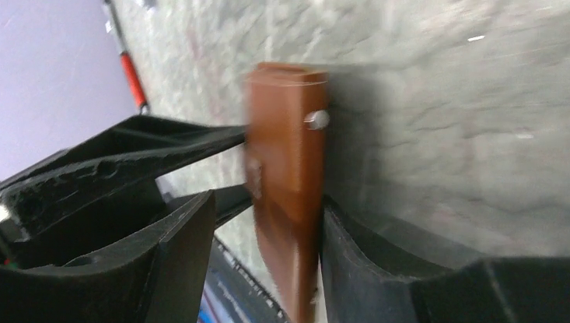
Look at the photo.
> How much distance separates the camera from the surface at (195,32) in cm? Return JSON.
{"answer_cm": 25.4}
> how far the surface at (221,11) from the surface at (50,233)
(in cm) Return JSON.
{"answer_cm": 15.3}
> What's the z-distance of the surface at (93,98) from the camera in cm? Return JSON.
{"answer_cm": 71.3}
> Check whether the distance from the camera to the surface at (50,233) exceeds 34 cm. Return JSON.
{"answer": false}
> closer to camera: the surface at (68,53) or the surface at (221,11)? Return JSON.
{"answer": "surface at (221,11)"}
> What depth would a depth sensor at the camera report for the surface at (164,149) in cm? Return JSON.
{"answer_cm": 17.8}
